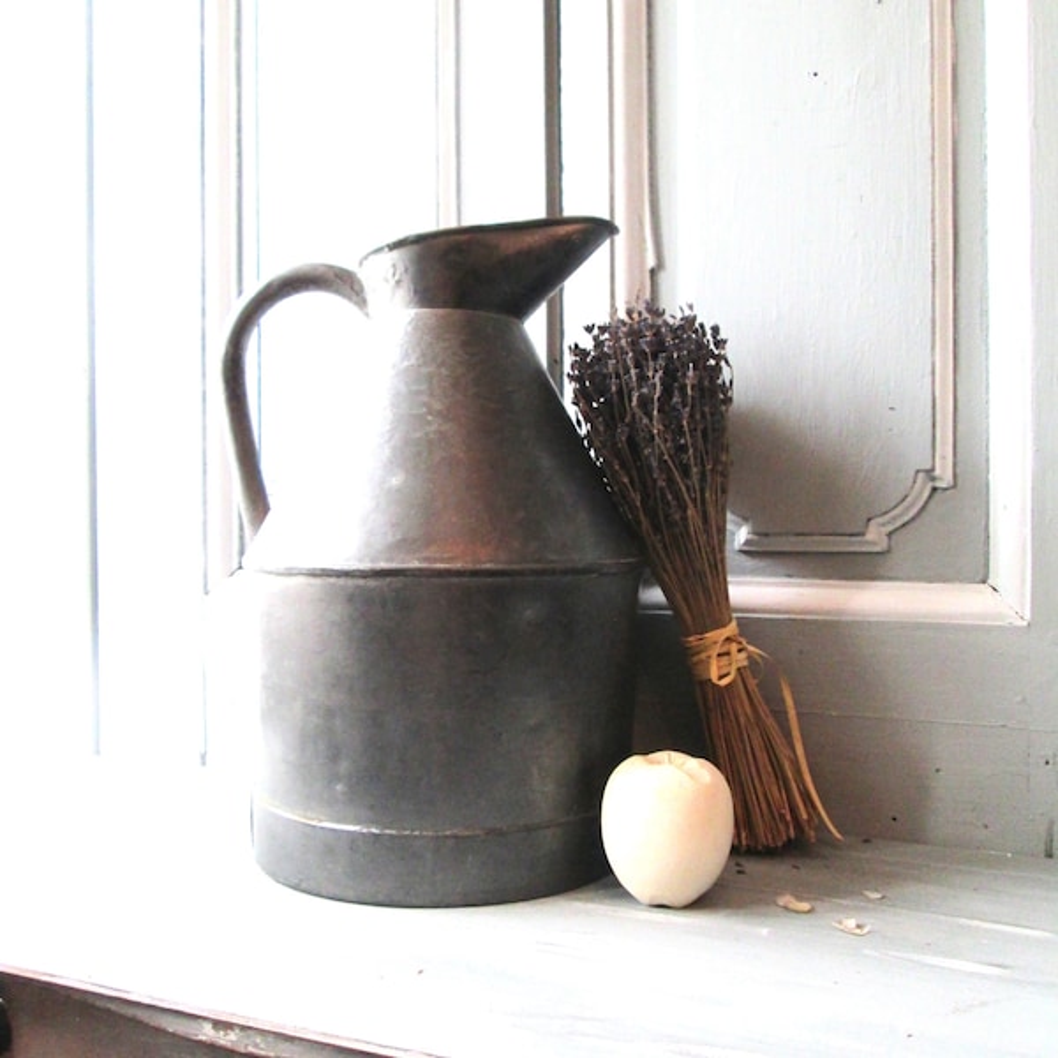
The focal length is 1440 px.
Query: Range to the antique metal watering can jug at (441, 595)? Answer in a sentence.
Result: The antique metal watering can jug at (441, 595) sits about 70.1 cm away.
Query: Next, the distance between the antique metal watering can jug at (441, 595) and the dried lavender bundle at (686, 542). Tell me briefly.
Result: Estimated: 15.3 cm.
Query: Let me check the distance from the pitcher handle at (238, 371) to the white ceramic apple at (667, 826). Tell me briefly.
Result: 34.5 cm
